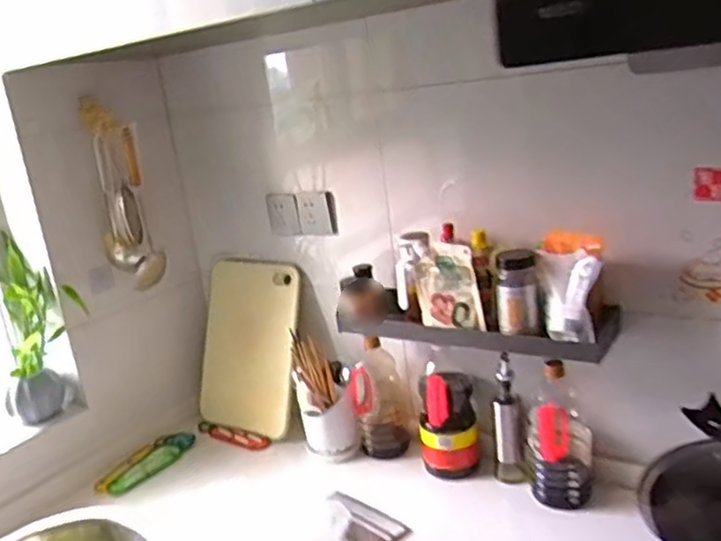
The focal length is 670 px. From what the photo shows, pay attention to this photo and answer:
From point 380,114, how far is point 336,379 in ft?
3.214

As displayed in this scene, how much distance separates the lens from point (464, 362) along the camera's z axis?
126.4cm

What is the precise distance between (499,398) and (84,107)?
3.439ft

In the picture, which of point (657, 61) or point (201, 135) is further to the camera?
point (201, 135)

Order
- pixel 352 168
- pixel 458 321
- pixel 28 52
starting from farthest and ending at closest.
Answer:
pixel 352 168
pixel 28 52
pixel 458 321

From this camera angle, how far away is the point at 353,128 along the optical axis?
2.134 metres

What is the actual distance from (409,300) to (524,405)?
0.907 ft

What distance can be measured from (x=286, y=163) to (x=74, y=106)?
80.8 cm

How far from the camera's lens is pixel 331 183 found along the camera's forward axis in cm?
204.6

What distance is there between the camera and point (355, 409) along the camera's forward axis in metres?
1.364

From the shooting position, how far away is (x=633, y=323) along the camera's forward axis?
1107 mm

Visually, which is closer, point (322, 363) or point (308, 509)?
point (308, 509)

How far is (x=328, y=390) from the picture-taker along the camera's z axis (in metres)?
1.361

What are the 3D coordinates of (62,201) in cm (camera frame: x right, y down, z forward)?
(-63.8, -14.8, 143.4)

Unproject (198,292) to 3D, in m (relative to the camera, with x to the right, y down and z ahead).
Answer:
(-0.422, 0.059, 1.748)

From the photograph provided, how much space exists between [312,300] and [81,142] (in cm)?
60.5

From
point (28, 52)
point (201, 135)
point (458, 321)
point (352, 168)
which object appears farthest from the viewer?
point (352, 168)

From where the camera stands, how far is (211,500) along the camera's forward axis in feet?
4.444

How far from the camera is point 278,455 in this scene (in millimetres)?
1443

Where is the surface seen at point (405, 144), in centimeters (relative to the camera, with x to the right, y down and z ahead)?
(14.0, -38.8, 207.2)

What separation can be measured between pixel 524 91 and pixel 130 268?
102.0 centimetres

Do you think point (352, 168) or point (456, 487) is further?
point (352, 168)

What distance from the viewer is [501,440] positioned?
4.015 feet
